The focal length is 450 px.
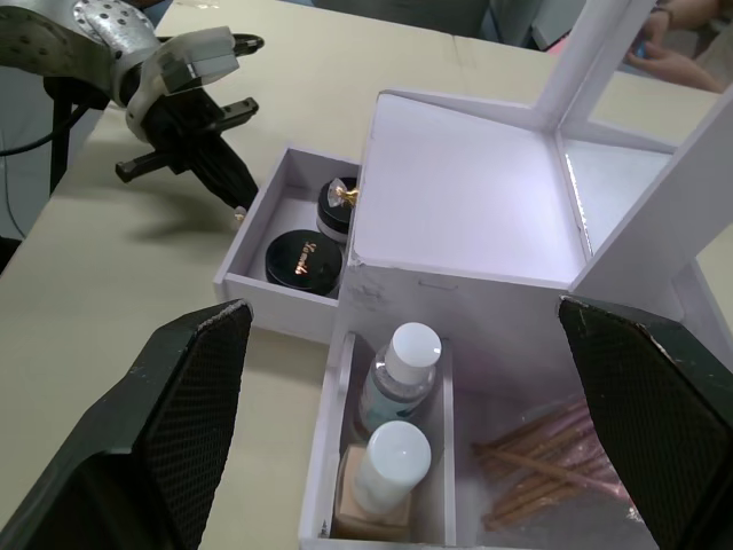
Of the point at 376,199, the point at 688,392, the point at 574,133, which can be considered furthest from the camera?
the point at 574,133

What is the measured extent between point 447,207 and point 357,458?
140 millimetres

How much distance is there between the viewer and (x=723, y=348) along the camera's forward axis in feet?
0.677

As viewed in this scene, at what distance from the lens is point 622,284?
213 mm

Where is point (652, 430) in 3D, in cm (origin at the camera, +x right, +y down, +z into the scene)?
(4.6, 2.6, 7.1)

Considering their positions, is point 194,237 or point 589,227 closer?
point 589,227

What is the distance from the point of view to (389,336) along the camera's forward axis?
10.20 inches

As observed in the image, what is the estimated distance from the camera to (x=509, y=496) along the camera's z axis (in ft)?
0.839

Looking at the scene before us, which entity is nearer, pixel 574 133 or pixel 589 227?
pixel 589 227

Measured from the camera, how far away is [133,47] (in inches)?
13.13

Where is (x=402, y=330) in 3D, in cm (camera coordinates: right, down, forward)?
(1.7, 2.8, 20.8)

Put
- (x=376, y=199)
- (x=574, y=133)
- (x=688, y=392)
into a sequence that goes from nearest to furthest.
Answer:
(x=688, y=392)
(x=376, y=199)
(x=574, y=133)

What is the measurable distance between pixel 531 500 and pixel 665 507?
0.672 ft

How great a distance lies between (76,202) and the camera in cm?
36.2

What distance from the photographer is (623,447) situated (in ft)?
0.257

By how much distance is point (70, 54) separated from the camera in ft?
1.103

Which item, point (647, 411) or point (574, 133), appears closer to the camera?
point (647, 411)

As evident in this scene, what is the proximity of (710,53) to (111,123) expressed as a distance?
1070mm

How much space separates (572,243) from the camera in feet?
0.815

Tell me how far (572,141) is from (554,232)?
0.366ft

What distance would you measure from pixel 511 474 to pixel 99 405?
256 millimetres

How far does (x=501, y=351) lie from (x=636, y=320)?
7.49 inches

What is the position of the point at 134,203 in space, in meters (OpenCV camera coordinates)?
(-0.191, -0.055, 0.372)
